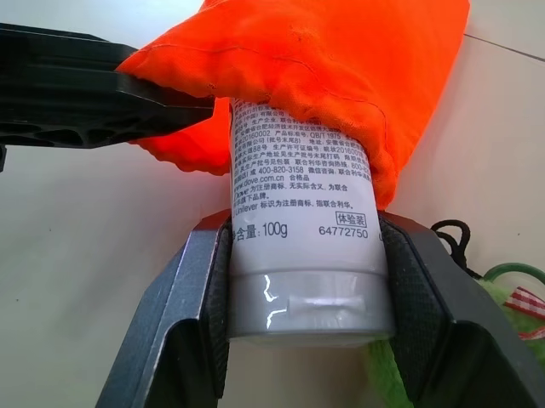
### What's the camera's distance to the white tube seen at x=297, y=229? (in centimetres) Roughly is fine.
7 cm

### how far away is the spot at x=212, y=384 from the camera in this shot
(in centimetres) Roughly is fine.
7 cm

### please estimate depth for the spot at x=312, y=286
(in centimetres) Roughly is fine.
7 cm

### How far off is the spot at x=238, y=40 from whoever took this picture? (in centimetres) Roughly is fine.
9 cm

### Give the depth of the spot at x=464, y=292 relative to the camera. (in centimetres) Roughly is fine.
6 cm

